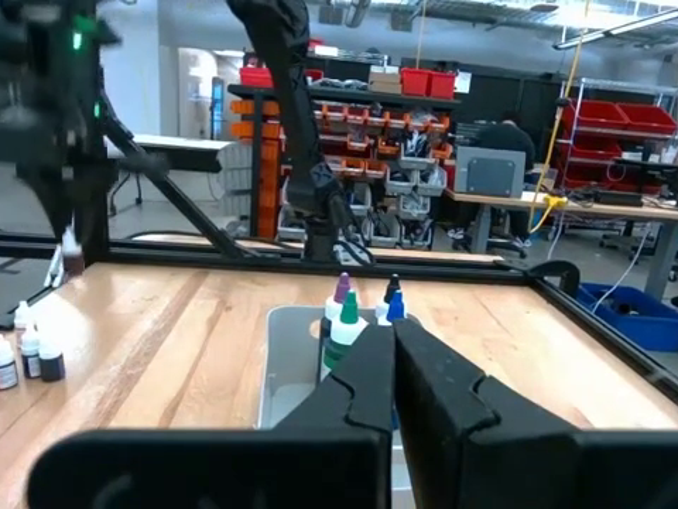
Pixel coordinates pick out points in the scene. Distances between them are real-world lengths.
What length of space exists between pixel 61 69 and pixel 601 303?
275.1 centimetres

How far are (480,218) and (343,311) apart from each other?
227.2cm

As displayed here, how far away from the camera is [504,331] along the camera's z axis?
597 millimetres

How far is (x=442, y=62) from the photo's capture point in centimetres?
422.9

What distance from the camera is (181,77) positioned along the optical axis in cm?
437.5

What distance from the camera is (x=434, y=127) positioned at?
2188mm

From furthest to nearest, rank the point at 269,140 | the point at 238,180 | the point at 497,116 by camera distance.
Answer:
the point at 497,116 → the point at 238,180 → the point at 269,140

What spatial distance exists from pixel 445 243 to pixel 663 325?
3.942 ft

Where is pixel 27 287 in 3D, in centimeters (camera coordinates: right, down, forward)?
(-173.6, 18.5, 256.4)

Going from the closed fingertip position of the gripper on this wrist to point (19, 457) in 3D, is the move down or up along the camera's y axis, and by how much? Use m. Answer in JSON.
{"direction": "down", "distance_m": 0.126}

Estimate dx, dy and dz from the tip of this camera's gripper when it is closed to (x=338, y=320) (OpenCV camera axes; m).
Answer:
(-0.013, 0.034, 0.261)

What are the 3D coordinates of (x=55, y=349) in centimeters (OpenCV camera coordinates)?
(-25.6, 8.6, 41.5)

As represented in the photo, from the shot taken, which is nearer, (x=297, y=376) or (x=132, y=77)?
(x=297, y=376)

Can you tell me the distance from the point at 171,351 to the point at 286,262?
0.951 ft

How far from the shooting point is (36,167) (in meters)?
0.42

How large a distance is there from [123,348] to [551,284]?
2.072 feet

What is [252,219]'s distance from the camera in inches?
105.52

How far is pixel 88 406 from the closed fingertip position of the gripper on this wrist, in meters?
0.38

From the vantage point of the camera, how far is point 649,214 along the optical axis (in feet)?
7.69

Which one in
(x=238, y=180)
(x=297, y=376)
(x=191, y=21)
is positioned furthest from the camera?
(x=191, y=21)

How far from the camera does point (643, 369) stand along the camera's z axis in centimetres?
51.2

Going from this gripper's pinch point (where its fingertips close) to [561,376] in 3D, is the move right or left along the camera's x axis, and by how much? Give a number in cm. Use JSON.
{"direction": "right", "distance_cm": 23.2}

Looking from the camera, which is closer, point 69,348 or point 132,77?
point 69,348

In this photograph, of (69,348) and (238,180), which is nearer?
(69,348)

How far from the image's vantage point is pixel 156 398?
0.41 meters

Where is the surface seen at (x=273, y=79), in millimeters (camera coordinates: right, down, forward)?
(-91, -241, 635)

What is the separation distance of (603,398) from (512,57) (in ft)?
14.53
